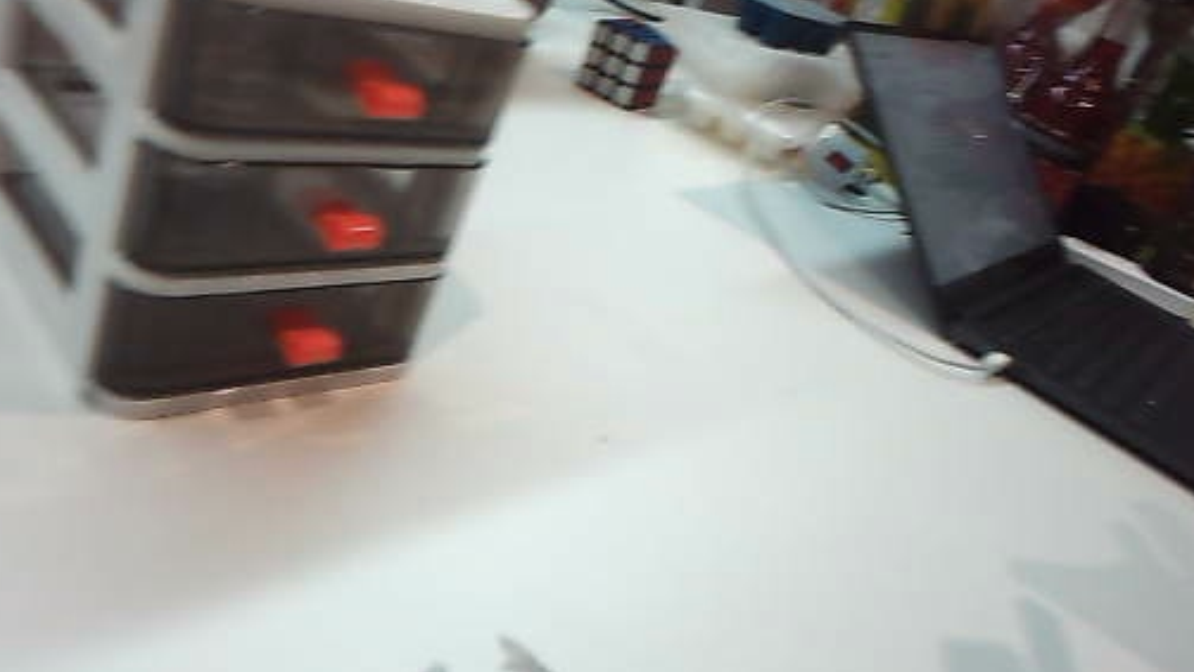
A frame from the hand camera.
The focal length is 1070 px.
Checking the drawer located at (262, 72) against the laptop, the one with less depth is the drawer.
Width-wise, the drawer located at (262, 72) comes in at 3.9 cm.
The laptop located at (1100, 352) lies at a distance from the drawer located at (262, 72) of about 61.4 cm.
